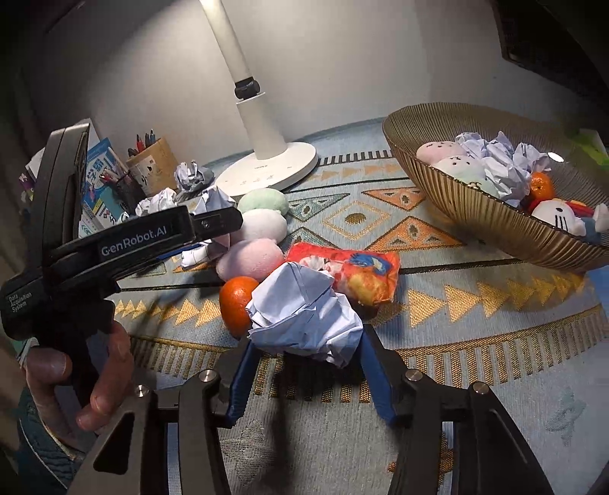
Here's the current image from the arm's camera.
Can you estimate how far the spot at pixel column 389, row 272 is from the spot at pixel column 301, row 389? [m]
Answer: 0.088
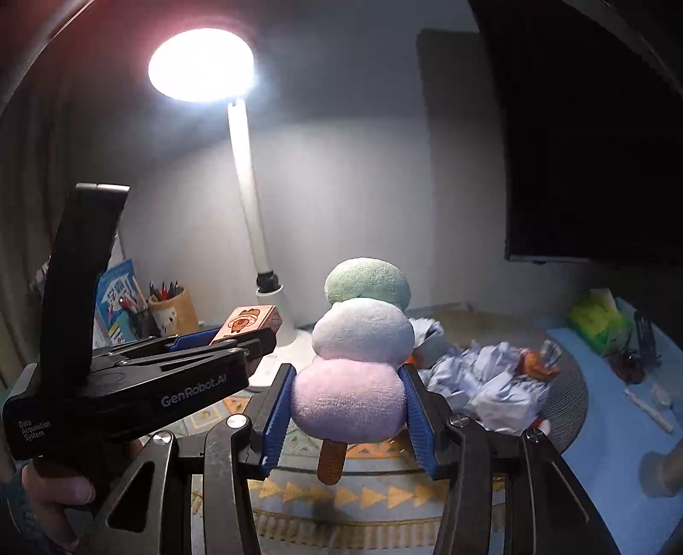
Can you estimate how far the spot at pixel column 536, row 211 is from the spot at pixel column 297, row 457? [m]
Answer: 0.441
